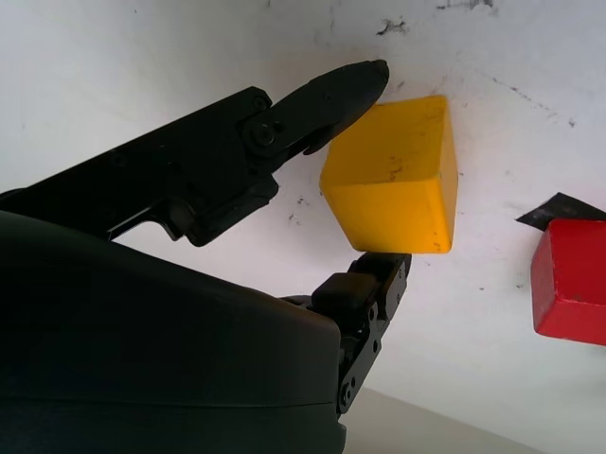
Between the spot at pixel (421,40) and the spot at pixel (374,423), the one that lies farther from the camera is the spot at pixel (374,423).
Measured from the camera, the yellow block @ (394,175) is 5 inches away.
In this photo, of the spot at pixel (413,174) and the spot at pixel (414,416), the one closer to the camera is the spot at pixel (413,174).
Depth comparison of the spot at pixel (557,369) and the spot at pixel (311,243): the farther is the spot at pixel (557,369).
The picture puts the spot at pixel (310,188) at a depth of 9 inches.
